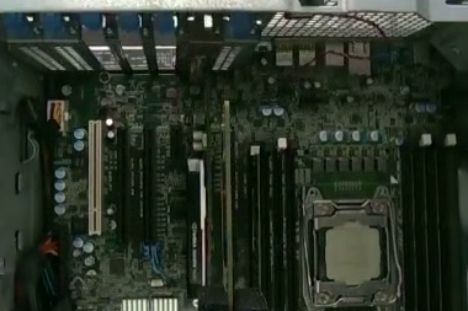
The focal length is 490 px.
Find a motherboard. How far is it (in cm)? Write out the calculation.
Location: (290, 175)
Edge pixels: (55, 218), (455, 204)
Span in pixels = √((455 - 55)² + (218 - 204)²) = 400 px
True span ≈ 31.7 cm
Depth = focal length × true span / span in pixels = 490 × 31.7 / 400 = 38.8 cm
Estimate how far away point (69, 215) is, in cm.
37.3
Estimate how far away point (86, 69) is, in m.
0.369
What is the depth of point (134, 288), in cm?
37.5
